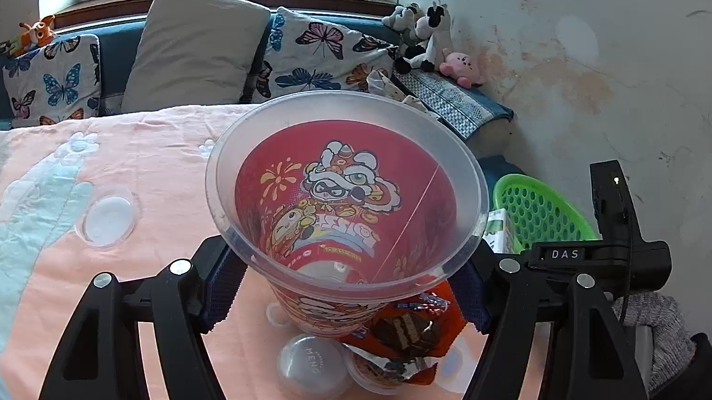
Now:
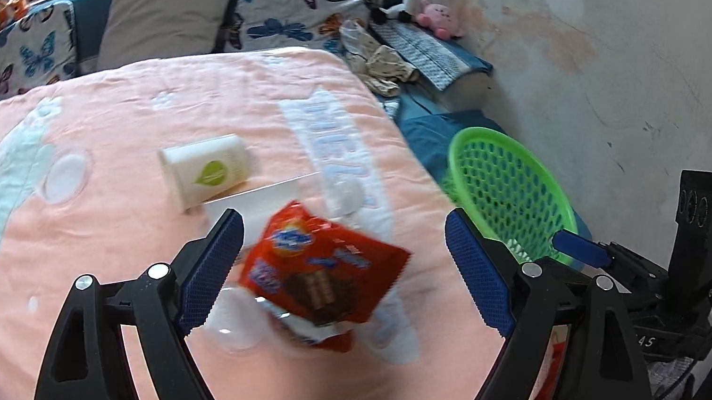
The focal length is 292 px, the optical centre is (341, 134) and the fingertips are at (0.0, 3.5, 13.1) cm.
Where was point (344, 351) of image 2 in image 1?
[426, 384]
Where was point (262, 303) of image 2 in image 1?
[351, 348]
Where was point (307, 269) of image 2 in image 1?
[393, 313]
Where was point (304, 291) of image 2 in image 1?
[391, 334]
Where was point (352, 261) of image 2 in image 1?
[433, 302]
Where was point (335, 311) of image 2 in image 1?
[419, 349]
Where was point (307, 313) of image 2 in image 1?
[393, 353]
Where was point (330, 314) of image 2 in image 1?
[415, 352]
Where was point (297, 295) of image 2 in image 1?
[382, 338]
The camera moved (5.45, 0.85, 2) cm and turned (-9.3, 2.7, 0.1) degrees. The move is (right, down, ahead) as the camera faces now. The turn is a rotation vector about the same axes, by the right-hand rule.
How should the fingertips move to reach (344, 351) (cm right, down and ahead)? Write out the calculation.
Match in image 1: (426, 384)
Lens distortion: too large to triangulate
Depth by eye ~ 16.0 cm
Right of the camera ~ 0.2 cm
Down from the camera ~ 15.0 cm
From the fingertips = (right, down, depth) - fingertips = (0.2, 15.0, 16.0) - (0.0, 3.5, 13.1) = (0.2, 11.5, 2.9) cm
If I closed now, would that point be between the fingertips? no
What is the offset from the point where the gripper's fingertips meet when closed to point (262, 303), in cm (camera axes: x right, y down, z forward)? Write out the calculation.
Match in image 1: (351, 348)
Lens distortion: too large to triangulate
Depth by eye ~ 18.4 cm
Right of the camera ~ -5.9 cm
Down from the camera ~ 12.6 cm
From the fingertips = (right, down, depth) - fingertips = (-5.9, 12.6, 18.4) - (0.0, 3.5, 13.1) = (-5.9, 9.1, 5.3) cm
If I closed now, would that point be between the fingertips? no
